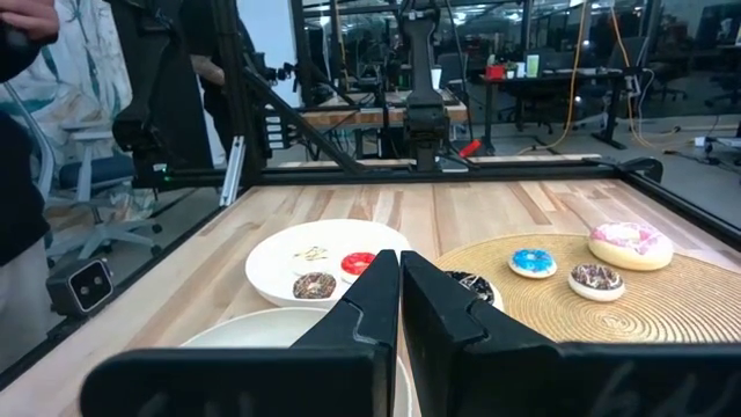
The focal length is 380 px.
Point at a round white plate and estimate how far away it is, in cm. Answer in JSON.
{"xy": [345, 236], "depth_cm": 50.7}
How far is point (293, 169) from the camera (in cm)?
83.7
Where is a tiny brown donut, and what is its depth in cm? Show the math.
Position in the image: (315, 285)
Opposite edges: (294, 285), (335, 285)
Size in the image = 335 - 294 = 41 px
Physical size ≈ 4.3 cm
Depth = focal length · physical size / size in the image = 380 · 4.3 / 41 = 39.9 cm
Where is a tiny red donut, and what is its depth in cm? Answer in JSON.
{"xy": [353, 258], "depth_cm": 44.0}
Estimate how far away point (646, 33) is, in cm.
389.2
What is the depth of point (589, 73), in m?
3.912
